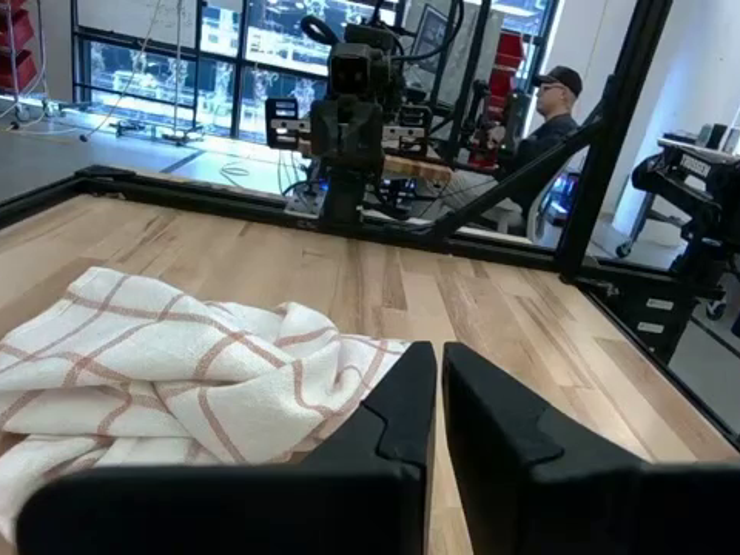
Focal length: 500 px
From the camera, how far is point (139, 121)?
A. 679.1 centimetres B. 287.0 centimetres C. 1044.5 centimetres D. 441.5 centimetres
D. 441.5 centimetres
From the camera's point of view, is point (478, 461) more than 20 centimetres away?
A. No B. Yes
A. No
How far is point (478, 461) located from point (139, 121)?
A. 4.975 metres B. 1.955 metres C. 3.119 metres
A. 4.975 metres
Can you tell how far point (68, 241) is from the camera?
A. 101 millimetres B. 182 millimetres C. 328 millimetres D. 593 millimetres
D. 593 millimetres
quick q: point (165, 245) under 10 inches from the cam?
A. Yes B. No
B. No
